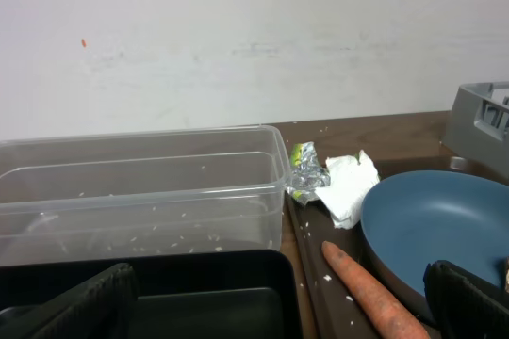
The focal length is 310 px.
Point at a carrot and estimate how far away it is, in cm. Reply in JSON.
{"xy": [396, 324], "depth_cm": 22.3}
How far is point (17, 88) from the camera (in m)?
0.516
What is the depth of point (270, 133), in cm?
35.2
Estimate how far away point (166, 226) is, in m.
0.263
